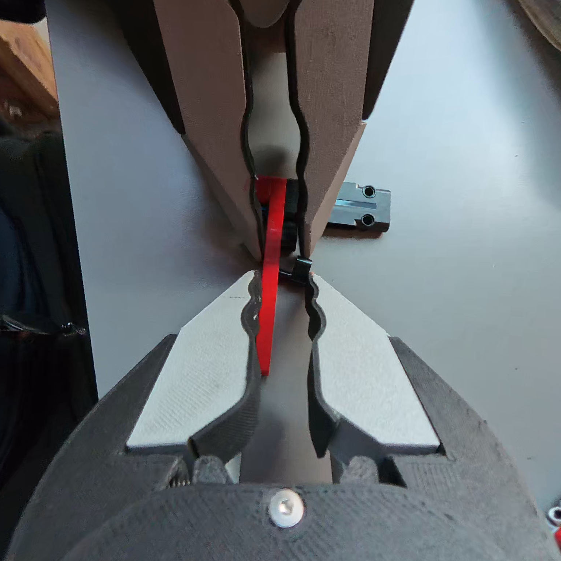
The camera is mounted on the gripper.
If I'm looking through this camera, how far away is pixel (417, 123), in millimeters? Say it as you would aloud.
one hundred eighty-one millimetres
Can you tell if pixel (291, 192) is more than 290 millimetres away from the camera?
no
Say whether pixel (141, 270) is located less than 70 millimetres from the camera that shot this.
no
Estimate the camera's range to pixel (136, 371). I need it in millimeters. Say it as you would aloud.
eighty millimetres
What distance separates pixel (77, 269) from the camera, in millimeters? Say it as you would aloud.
two hundred fifty-three millimetres
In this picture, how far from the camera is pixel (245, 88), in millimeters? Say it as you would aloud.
one hundred eight millimetres
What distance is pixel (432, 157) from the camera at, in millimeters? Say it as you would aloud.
one hundred seventy-seven millimetres
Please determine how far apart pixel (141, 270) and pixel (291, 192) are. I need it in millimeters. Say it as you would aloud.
eighty-seven millimetres
